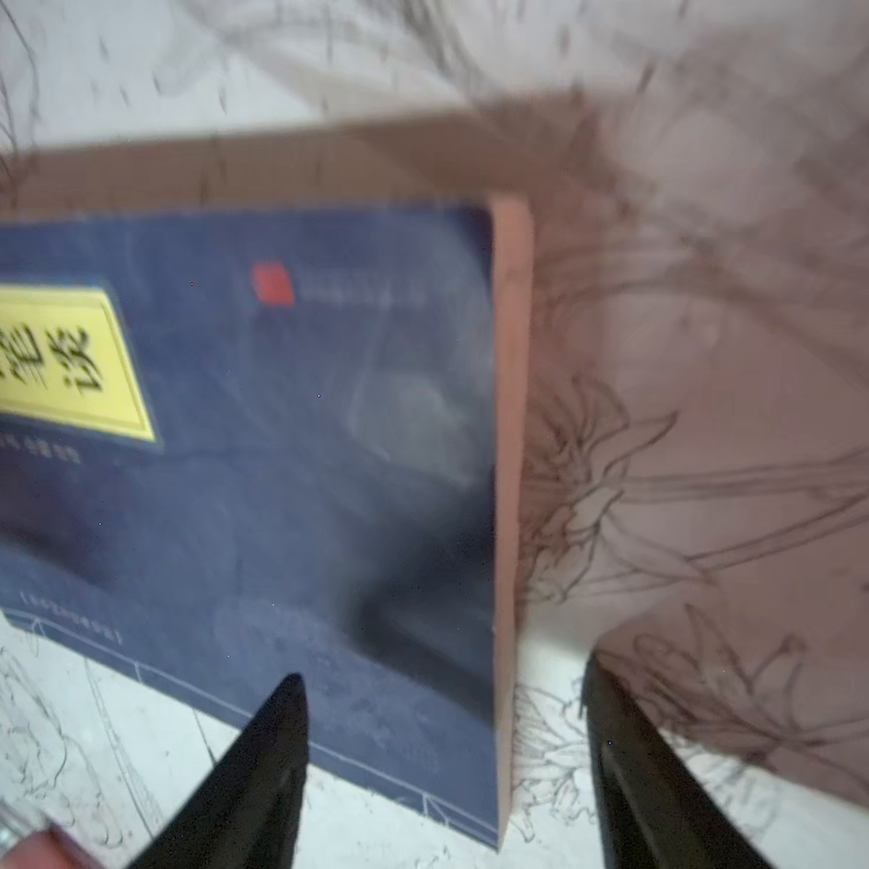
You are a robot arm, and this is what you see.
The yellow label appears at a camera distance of 10.7 cm.
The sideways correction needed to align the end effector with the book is 4.2 cm to the left.
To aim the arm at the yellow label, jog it 9.3 cm to the left and 5.3 cm up.
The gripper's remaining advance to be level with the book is 2.1 cm.
